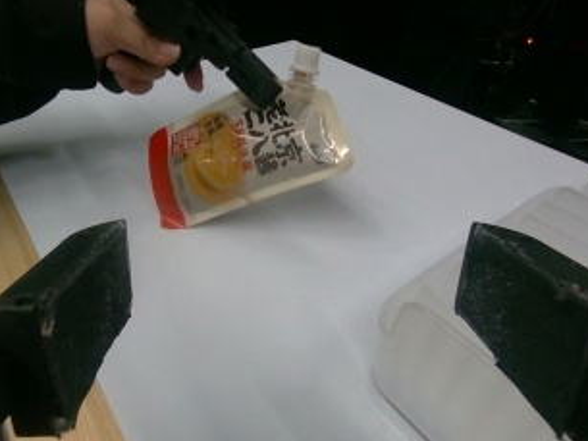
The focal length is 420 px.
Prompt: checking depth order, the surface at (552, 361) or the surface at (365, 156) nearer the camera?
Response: The surface at (552, 361)

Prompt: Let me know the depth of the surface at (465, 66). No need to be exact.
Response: 162 cm

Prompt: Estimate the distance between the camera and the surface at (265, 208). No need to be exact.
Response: 37 cm

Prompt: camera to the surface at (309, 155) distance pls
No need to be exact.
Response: 31 cm

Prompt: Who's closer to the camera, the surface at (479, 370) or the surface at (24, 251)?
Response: The surface at (479, 370)

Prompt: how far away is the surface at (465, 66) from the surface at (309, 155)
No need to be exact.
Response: 154 cm

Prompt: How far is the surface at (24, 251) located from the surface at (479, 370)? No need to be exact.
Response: 33 cm

